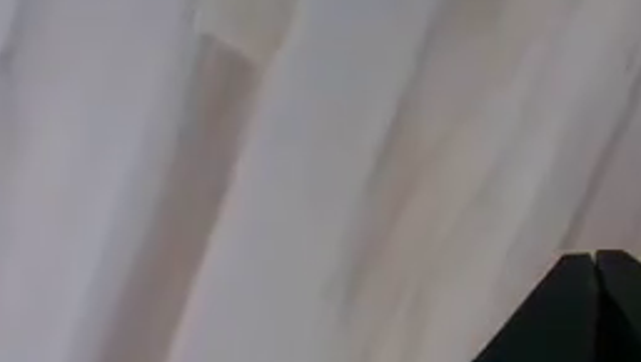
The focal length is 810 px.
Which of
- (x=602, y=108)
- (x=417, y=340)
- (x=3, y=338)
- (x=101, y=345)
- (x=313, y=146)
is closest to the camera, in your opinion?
(x=602, y=108)

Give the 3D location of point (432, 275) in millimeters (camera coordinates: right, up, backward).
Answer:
(26, -22, -186)

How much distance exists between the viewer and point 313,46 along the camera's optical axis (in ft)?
0.697

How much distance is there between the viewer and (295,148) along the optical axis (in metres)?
0.217

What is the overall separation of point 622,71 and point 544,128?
2.1 centimetres

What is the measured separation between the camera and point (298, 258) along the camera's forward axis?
0.709 ft

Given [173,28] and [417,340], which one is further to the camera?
[173,28]

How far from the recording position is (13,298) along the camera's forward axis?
311mm

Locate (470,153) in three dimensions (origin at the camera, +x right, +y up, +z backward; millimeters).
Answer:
(33, 6, -178)

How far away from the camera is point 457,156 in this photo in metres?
0.181

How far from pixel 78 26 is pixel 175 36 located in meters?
0.050

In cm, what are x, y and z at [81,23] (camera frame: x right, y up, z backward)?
(-7.5, 5.2, -28.5)

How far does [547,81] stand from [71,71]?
0.583 feet

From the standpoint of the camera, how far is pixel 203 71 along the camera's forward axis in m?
0.243

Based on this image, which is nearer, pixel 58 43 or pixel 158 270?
pixel 158 270

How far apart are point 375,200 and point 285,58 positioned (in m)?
0.048

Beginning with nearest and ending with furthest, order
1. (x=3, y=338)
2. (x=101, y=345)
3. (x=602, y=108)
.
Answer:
(x=602, y=108) < (x=101, y=345) < (x=3, y=338)

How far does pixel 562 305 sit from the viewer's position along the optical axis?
0.083m

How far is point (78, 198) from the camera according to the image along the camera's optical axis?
28.5 centimetres

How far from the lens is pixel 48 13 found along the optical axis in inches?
11.75

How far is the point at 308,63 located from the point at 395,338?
0.240ft

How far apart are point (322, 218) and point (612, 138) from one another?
3.19 inches

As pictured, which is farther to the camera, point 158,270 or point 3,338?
point 3,338
